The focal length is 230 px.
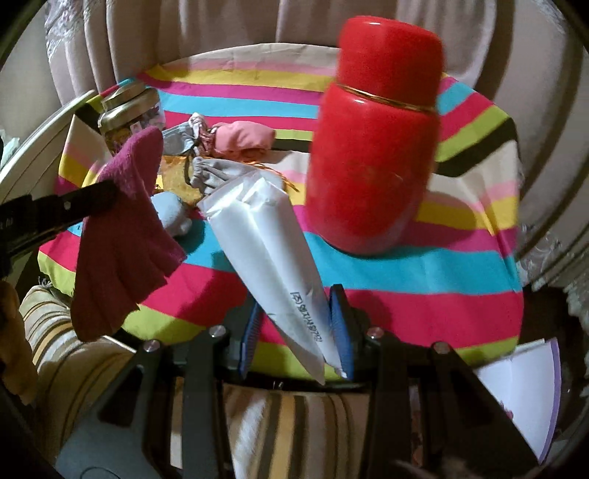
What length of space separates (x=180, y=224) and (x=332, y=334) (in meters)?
0.205

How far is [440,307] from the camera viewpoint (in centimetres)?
20.2

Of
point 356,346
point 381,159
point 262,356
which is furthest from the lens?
point 262,356

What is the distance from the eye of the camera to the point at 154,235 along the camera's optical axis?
4.94 inches

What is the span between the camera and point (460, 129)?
0.321 meters

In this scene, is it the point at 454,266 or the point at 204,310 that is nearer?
the point at 204,310

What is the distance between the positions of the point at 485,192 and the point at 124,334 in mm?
538

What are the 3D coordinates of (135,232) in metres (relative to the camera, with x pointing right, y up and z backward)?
(-0.100, -0.001, -0.114)

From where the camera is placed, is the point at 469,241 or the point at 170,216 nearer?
the point at 170,216

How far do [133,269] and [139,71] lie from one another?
0.657m

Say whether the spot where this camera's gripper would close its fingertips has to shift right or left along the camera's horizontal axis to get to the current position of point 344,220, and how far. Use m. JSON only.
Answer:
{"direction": "right", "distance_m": 0.043}

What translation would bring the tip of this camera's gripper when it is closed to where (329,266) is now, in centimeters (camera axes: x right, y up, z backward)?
(3.3, -0.1, -11.0)

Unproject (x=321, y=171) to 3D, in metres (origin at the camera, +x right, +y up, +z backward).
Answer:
(0.022, 0.053, -0.199)

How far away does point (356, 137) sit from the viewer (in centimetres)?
15.3

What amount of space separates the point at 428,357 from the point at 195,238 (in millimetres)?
264

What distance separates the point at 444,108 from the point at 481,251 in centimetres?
32.2

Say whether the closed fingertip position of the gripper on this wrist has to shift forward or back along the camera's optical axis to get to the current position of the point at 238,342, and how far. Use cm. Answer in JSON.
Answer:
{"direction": "back", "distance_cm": 5.7}

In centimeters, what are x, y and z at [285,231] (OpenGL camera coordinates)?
(-0.4, 0.0, -8.5)

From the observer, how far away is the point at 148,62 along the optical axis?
16.02 inches

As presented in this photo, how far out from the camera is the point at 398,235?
0.723 feet

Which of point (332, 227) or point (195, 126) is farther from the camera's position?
point (195, 126)

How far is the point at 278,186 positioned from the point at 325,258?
0.388 ft

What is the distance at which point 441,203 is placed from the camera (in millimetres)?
299

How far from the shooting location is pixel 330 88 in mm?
164

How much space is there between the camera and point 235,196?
8.1 centimetres

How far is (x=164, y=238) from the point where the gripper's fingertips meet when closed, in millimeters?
93

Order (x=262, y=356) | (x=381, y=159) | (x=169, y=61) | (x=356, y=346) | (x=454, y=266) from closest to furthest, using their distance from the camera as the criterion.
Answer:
(x=356, y=346) → (x=381, y=159) → (x=262, y=356) → (x=454, y=266) → (x=169, y=61)
